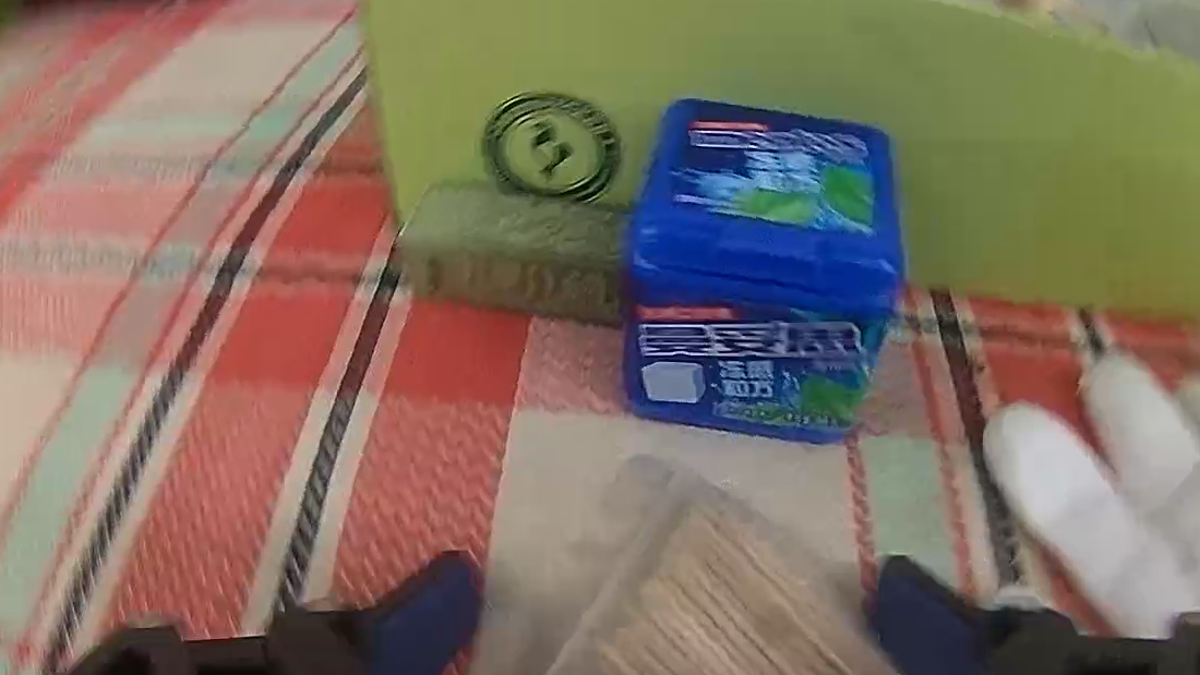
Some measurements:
What horizontal direction, left or right, takes the small olive packet to the blue mint tin at (760, 267) in this picture?
right

So the gripper opens to 4 inches. Is the blue mint tin at (760, 267) too wide for it?
no

